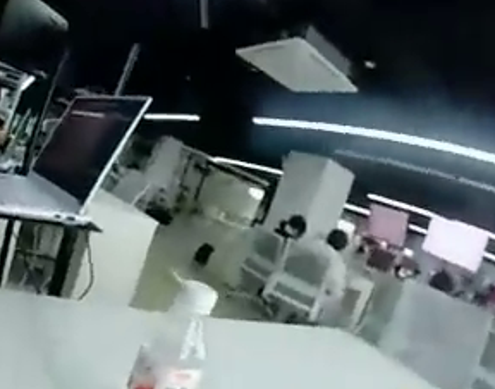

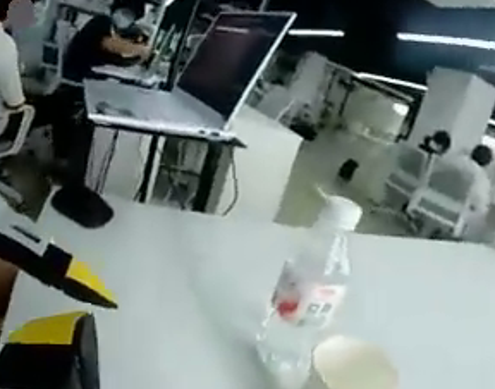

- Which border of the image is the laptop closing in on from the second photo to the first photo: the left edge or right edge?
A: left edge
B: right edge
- A
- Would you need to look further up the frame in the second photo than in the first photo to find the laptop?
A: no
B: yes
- B
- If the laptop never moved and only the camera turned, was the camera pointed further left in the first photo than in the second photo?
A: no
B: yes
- A
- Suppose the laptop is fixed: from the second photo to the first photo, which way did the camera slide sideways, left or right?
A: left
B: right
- B
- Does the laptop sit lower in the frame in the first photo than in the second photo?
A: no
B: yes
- B
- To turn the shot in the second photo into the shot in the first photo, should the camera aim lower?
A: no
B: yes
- A
